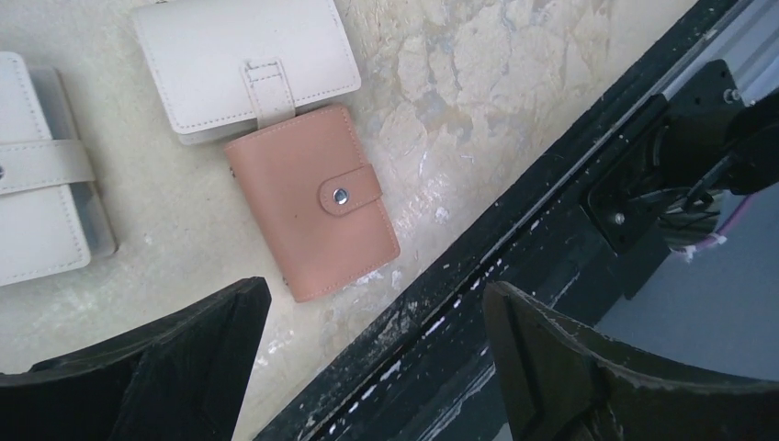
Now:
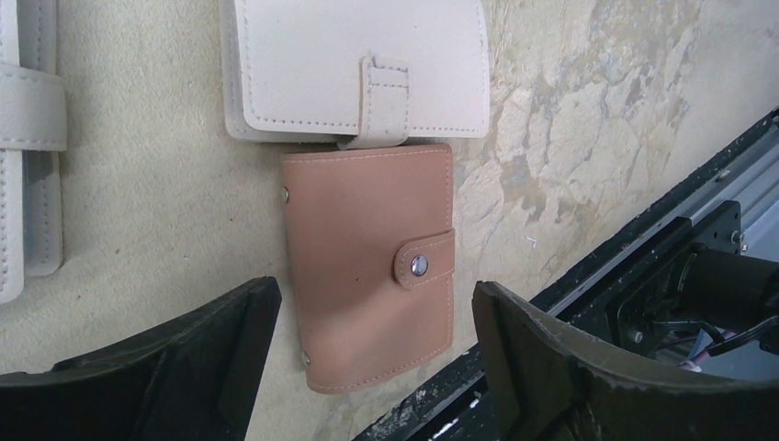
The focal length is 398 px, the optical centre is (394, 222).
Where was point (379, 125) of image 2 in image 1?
[269, 106]
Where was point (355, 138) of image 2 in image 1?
[257, 120]
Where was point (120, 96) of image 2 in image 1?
[117, 141]
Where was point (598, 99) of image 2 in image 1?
[498, 18]
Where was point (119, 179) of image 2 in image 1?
[132, 190]
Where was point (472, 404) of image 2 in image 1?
[456, 304]
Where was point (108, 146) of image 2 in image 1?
[120, 172]
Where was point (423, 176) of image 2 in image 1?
[325, 132]
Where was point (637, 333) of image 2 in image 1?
[617, 215]
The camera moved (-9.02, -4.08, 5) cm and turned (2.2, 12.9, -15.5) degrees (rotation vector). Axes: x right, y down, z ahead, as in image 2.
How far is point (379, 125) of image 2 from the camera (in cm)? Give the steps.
Match in image 1: (269, 106)
Lens distortion: small
With the camera's turn undone = (269, 106) rotated by (-2.2, -12.9, 15.5) degrees = (203, 68)
Shift in x = 203 − 379 = -176 px
Pixels from centre = 203 − 394 = -191 px
Depth = (focal length × move right − pixels from centre × move ahead) / shift = (398 × (-9.02) − (-191) × 5) / (-176) = (-3589.96 − (-955)) / (-176) = -2634.96 / (-176) = 15.0 cm
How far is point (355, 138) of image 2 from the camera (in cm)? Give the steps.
Match in image 1: (257, 120)
Lens distortion: small
With the camera's turn undone = (257, 120) rotated by (-2.2, -12.9, 15.5) degrees = (185, 78)
Shift in x = 185 − 355 = -170 px
Pixels from centre = 185 − 394 = -209 px
Depth = (focal length × move right − pixels from centre × move ahead) / shift = (398 × (-9.02) − (-209) × 5) / (-170) = (-3589.96 − (-1045)) / (-170) = -2544.96 / (-170) = 15.0 cm
